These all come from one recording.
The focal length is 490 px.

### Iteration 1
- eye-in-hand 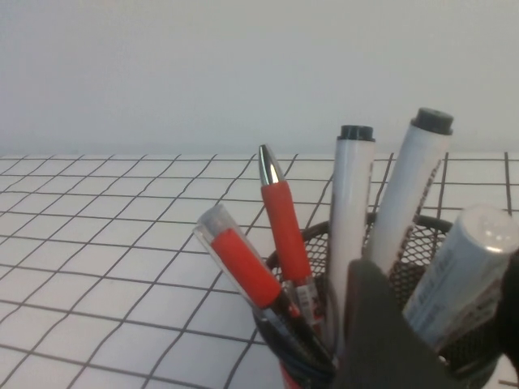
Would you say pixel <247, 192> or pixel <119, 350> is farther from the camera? pixel <247, 192>
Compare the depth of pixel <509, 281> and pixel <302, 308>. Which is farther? pixel <302, 308>
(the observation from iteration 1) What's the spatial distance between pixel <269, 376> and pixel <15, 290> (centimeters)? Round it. 23 centimeters
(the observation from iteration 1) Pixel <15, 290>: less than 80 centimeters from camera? yes

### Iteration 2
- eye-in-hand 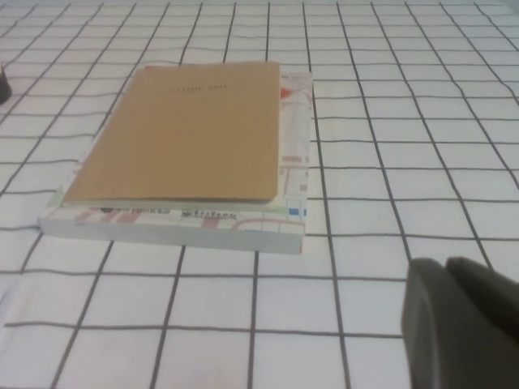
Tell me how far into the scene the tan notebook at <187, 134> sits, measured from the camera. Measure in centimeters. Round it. 38 centimeters
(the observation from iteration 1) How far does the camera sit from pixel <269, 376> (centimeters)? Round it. 28 centimeters
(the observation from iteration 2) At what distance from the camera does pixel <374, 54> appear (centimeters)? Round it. 57 centimeters
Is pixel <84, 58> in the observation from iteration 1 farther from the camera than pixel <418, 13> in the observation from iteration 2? no
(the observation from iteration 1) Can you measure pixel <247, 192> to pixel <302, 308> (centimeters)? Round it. 27 centimeters
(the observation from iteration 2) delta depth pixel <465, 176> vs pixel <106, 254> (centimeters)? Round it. 7 centimeters
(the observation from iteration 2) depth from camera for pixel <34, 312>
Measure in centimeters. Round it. 28 centimeters
